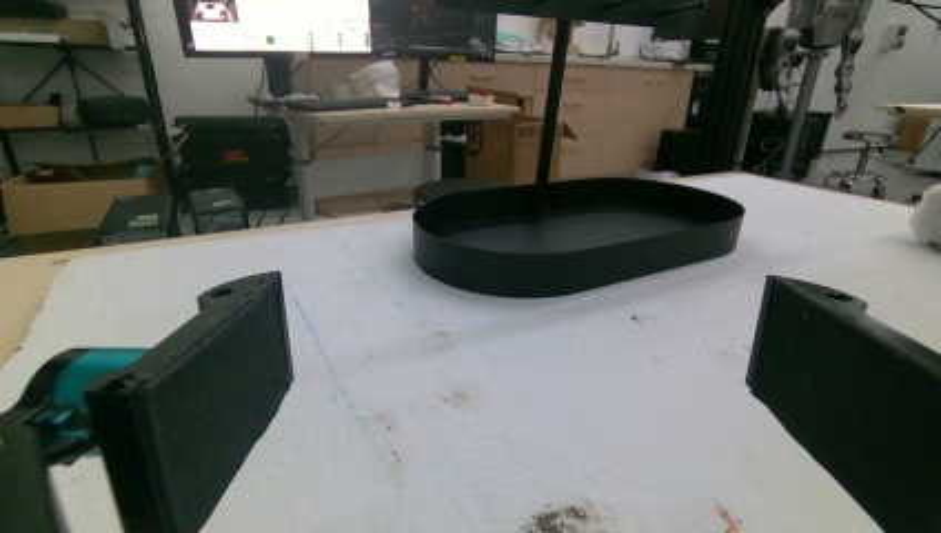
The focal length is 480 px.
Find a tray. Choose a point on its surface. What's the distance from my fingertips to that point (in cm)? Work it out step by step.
Where the fingertips would meet: pixel (511, 298), depth ≈ 11.4 cm
Tray: pixel (544, 238), depth ≈ 41.0 cm
Forward = object depth - fingertip depth = 41.0 - 11.4 = 29.6 cm
Right of the fingertips ≈ 5.3 cm
Down from the fingertips ≈ -3.1 cm
Distance = sqrt(forward^2 + right^2 + down^2) = sqrt(29.6^2 + 5.3^2 + (-3.1)^2) = 30.2 cm
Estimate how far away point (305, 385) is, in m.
0.22
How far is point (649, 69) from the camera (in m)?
3.13
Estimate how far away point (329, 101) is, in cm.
153.9
